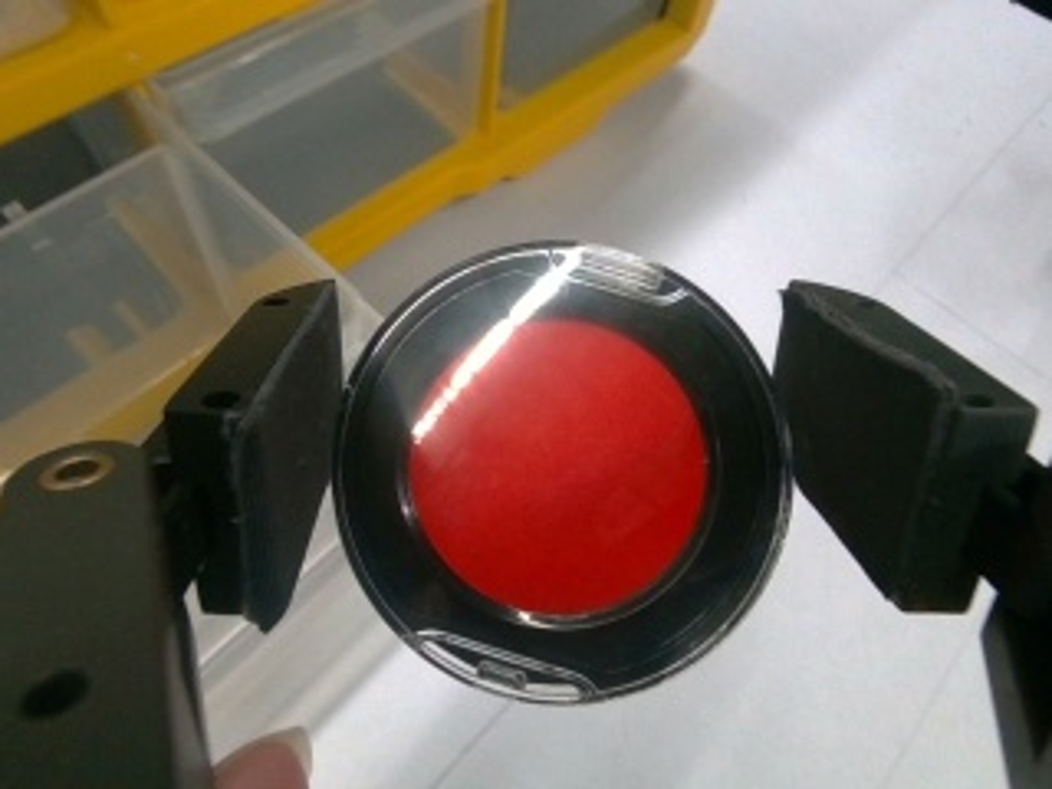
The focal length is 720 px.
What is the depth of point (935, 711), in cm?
21.6
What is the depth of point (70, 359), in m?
0.222
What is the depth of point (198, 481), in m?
0.073
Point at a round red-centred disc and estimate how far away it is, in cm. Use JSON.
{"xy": [557, 445], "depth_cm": 8.6}
